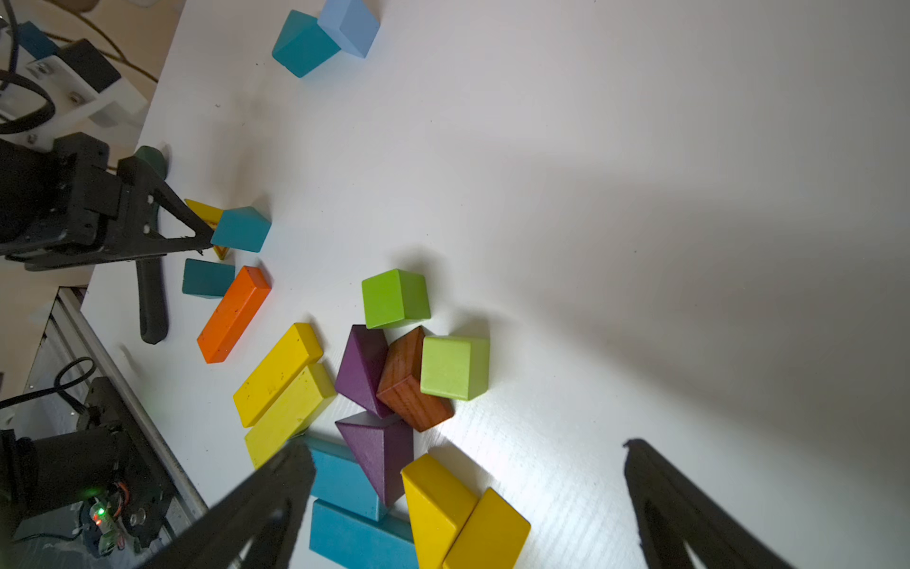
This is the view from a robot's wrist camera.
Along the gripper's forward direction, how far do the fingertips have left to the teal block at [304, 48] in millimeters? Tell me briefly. Something like 261 mm.
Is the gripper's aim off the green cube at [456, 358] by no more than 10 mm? No.
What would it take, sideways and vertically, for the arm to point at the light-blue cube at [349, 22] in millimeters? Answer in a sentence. Jog 86 mm to the left and 144 mm up.
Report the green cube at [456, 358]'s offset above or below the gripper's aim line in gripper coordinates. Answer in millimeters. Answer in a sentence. For the arm to point straight at the green cube at [456, 358], its up/down shift in the gripper frame is 24 mm down.
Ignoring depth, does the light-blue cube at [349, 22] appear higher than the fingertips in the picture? Yes.
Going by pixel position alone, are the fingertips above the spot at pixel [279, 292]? No.
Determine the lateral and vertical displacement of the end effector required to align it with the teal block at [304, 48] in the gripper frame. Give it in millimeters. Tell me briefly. 133 mm to the left and 132 mm up.
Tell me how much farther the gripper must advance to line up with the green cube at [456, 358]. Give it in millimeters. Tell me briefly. Something like 74 mm.
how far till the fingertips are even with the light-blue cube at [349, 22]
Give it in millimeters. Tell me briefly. 236 mm ahead.
